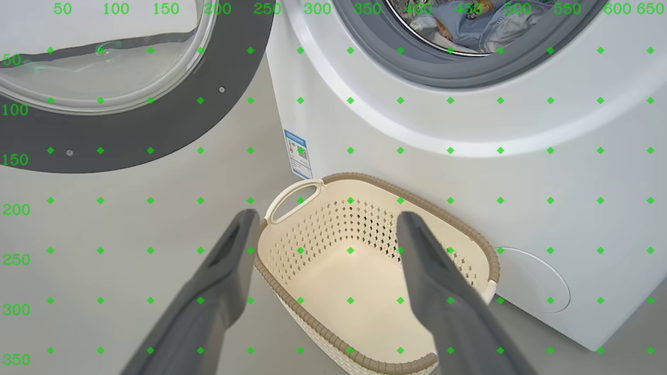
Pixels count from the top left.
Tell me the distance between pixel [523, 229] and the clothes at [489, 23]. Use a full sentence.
As the crow flies, pixel [523, 229] to the clothes at [489, 23] is 268 mm.

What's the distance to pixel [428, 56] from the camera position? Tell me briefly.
Pixel [428, 56] sits 426 mm from the camera.

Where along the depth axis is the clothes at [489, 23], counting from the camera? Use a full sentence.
As far as I can tell, the clothes at [489, 23] are 454 mm from the camera.

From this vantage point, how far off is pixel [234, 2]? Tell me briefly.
The depth of pixel [234, 2] is 410 mm.

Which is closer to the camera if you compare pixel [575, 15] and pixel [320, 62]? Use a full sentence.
Between pixel [575, 15] and pixel [320, 62], the one more in the foreground is pixel [575, 15].

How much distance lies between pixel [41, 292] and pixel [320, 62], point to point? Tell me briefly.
distance from pixel [41, 292] to pixel [320, 62] is roughly 585 mm

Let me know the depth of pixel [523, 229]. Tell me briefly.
Pixel [523, 229] is at a depth of 397 mm.

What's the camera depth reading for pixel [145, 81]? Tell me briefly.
Looking through the camera, pixel [145, 81] is about 417 mm away.

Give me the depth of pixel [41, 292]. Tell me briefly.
The depth at pixel [41, 292] is 555 mm.

